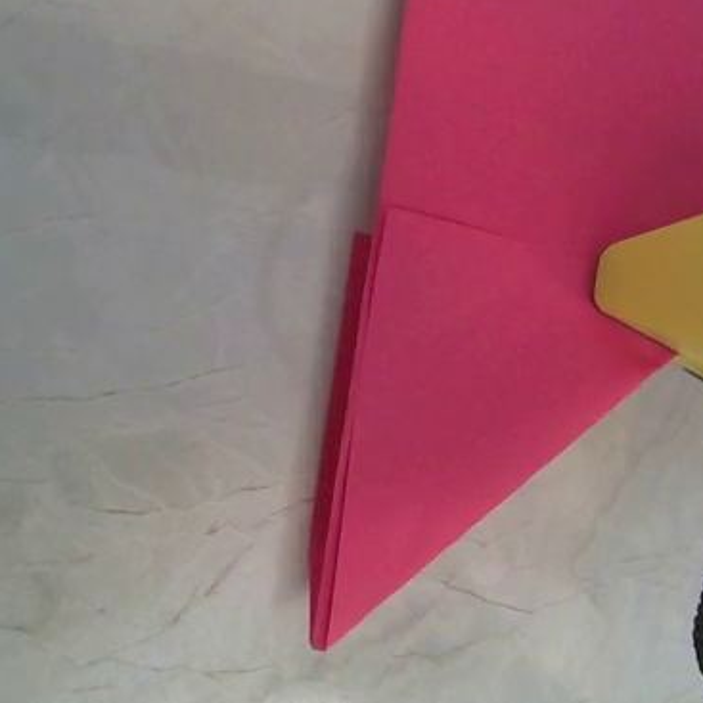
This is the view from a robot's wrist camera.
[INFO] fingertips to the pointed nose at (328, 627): 7.4 centimeters
